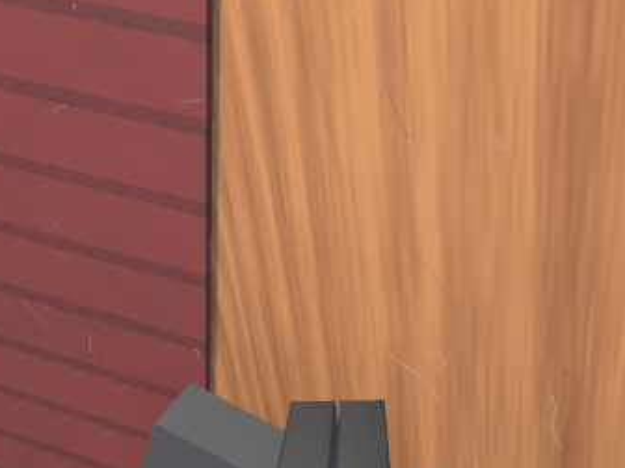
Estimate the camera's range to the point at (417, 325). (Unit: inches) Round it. Approx. 5 inches.
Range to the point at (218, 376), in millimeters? Approx. 164 millimeters.
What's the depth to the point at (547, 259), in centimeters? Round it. Approx. 12 centimeters.
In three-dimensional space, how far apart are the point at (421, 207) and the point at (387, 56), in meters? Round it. Approx. 0.03 meters.
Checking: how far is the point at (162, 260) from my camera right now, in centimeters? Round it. Approx. 15 centimeters.
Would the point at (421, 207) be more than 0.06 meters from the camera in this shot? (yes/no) Yes.
